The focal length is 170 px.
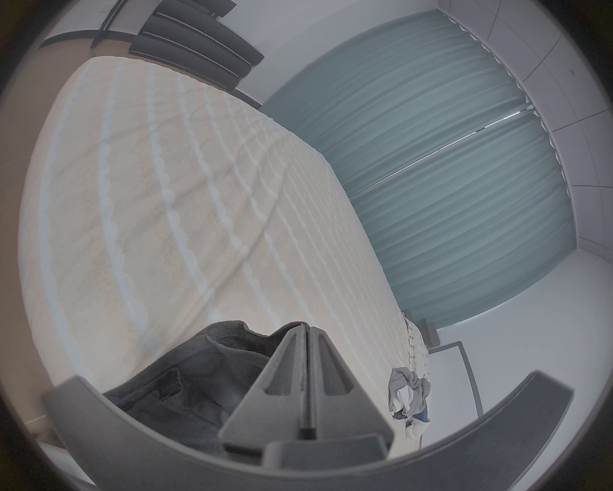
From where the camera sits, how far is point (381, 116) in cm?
122.0

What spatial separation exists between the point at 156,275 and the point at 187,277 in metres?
0.04

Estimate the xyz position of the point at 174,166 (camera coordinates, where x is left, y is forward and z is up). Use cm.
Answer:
(18.9, 18.5, 11.3)

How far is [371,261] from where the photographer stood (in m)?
1.00

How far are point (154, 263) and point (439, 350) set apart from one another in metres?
1.98

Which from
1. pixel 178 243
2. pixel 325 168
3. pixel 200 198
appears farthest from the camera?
pixel 325 168

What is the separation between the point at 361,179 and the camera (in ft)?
4.82

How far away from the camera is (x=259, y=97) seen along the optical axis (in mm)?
1545

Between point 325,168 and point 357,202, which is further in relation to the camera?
point 357,202

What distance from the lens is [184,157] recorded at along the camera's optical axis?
0.20 meters

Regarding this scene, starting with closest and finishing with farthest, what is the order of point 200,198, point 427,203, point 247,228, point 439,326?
point 200,198
point 247,228
point 427,203
point 439,326

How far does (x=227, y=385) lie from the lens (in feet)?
0.42

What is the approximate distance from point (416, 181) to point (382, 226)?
1.701ft

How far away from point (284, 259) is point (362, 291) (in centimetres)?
41.7

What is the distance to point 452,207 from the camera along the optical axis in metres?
1.16

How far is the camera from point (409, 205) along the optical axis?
4.390 ft

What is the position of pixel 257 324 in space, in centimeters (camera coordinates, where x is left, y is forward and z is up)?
(6.7, 21.0, -10.9)

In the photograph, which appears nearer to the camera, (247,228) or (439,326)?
(247,228)

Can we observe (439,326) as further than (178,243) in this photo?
Yes

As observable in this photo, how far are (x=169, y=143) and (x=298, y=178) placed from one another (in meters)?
0.42

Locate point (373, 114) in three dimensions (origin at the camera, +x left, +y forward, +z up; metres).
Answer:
(-0.636, 1.244, 1.241)

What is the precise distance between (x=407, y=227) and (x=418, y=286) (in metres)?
0.61

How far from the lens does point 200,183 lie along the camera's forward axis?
218 millimetres
